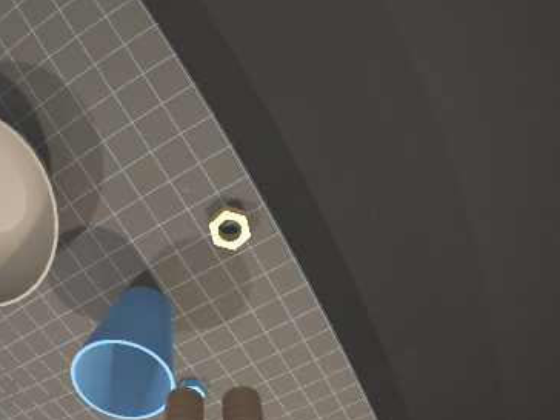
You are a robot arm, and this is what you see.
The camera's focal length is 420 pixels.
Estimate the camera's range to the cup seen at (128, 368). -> About 13.8 inches
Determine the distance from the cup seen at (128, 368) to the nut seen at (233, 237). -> About 6.2 inches
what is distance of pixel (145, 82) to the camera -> About 12.9 inches
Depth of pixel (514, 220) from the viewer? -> About 44.7 inches
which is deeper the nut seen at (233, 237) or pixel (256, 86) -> Pixel (256, 86)
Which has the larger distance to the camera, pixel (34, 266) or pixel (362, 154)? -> Pixel (362, 154)
